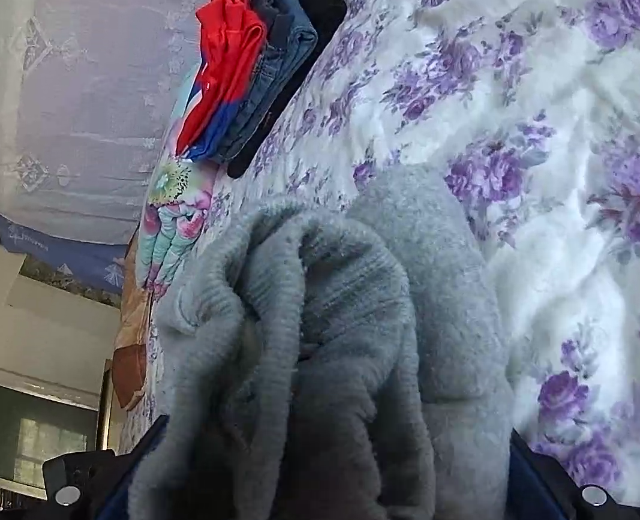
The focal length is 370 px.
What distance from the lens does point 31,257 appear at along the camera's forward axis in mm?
1528

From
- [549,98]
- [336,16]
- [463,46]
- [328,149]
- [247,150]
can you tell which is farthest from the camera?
[247,150]

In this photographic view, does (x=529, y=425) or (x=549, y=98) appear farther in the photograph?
(x=549, y=98)

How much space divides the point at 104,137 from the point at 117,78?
0.693ft

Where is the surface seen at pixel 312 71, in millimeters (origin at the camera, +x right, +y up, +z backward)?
(-9, 217, -383)

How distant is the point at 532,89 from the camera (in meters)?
0.12

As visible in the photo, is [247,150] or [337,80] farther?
[247,150]

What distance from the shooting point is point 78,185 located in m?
1.01

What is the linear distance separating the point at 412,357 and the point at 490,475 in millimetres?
38

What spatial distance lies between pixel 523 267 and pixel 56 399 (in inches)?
85.86

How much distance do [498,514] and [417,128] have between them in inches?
6.79

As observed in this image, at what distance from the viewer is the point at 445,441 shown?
0.08 metres

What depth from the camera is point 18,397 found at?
1.47 metres

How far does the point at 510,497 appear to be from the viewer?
73 mm

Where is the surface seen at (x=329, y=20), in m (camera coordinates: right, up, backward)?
(0.009, 0.287, -0.373)

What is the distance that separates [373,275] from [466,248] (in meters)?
0.03

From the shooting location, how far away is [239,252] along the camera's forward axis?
0.09 metres

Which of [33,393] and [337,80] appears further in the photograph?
[33,393]

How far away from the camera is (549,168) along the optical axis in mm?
105

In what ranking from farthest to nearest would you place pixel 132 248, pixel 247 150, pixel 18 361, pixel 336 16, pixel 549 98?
pixel 18 361 > pixel 132 248 > pixel 247 150 > pixel 336 16 > pixel 549 98

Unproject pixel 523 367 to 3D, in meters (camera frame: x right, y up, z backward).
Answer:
(0.059, -0.030, -0.092)

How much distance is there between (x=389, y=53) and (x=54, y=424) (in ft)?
7.49

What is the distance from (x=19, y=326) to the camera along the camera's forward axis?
4.931 feet
